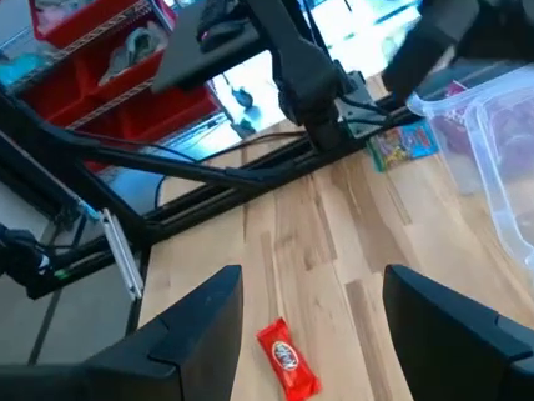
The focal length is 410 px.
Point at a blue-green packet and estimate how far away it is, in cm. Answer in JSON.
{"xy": [407, 143], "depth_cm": 58.3}
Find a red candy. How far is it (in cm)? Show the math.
Pixel: (300, 380)
Edges: (267, 328), (306, 397)
Span in pixels = √((306 − 267)² + (397 − 328)²) = 79 px
Physical span ≈ 8.6 cm
Distance = focal length × physical span / span in pixels = 410 × 8.6 / 79 = 44.6 cm
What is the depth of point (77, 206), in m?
2.934
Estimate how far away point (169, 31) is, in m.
2.112
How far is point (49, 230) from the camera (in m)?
3.039
